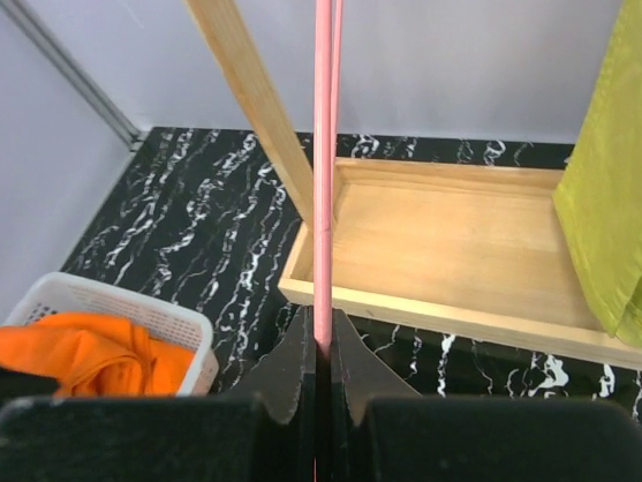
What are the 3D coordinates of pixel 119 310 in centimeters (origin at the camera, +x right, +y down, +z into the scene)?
(-29.2, 10.2, 65.3)

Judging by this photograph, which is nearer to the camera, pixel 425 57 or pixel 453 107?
pixel 425 57

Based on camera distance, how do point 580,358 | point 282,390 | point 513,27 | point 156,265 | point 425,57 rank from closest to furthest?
1. point 282,390
2. point 580,358
3. point 513,27
4. point 425,57
5. point 156,265

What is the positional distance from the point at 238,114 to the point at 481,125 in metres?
0.451

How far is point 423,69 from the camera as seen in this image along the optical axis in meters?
0.657

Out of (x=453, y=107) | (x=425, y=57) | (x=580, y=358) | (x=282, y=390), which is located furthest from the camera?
(x=453, y=107)

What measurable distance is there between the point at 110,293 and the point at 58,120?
46.1 cm

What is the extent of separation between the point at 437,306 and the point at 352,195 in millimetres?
257

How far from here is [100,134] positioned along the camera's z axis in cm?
98.3

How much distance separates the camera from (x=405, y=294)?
0.610 m

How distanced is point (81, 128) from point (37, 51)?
15.4 cm

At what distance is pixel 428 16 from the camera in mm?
584

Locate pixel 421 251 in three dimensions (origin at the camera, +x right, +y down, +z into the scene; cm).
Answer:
(14.2, 1.6, 63.8)

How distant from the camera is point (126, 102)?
96.1cm

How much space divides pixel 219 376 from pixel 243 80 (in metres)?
0.401

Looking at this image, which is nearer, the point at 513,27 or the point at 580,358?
the point at 580,358

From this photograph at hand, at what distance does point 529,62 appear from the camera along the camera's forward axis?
1.950 ft

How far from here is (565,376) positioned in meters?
0.503

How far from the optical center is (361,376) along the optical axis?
0.086m

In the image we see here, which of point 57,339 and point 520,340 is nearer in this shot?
point 520,340

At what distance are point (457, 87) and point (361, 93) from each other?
0.497 ft

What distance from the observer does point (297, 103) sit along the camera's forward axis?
2.623 feet

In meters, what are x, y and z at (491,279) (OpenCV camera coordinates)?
(0.224, 0.051, 0.585)
